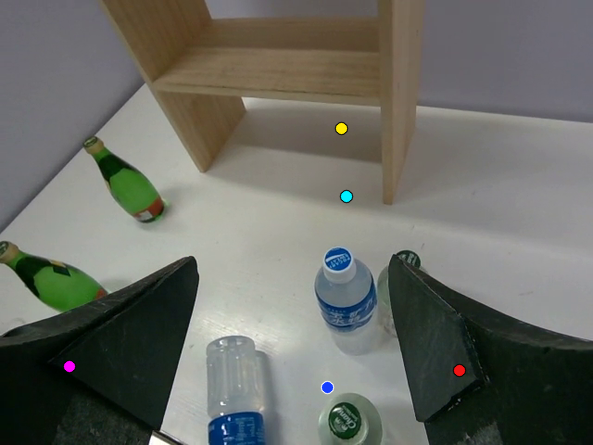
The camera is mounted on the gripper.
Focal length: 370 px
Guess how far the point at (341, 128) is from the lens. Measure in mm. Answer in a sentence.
The camera is 747 millimetres from the point at (341, 128).
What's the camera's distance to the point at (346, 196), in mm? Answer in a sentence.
I'd say 643 millimetres.
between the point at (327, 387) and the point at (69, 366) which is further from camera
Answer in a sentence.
The point at (327, 387) sits farther back.
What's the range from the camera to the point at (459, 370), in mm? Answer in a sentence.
It's roughly 79 millimetres from the lens.
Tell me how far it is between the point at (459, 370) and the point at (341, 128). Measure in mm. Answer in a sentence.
It's about 705 millimetres.
